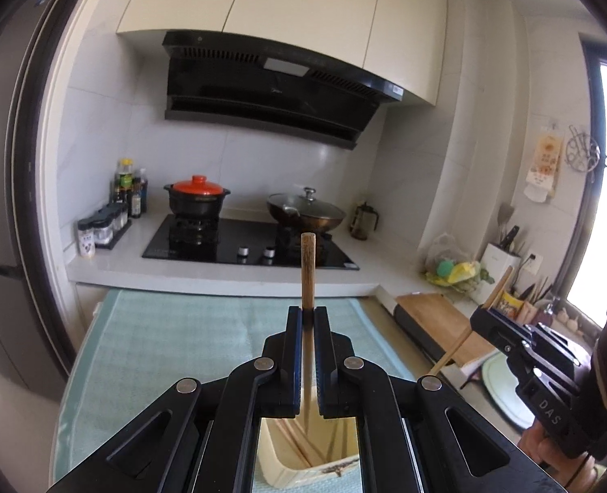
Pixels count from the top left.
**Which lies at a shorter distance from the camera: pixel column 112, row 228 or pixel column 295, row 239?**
pixel column 112, row 228

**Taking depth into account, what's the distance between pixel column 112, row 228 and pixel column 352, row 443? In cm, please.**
89.7 centimetres

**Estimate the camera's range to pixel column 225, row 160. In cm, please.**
106.6 centimetres

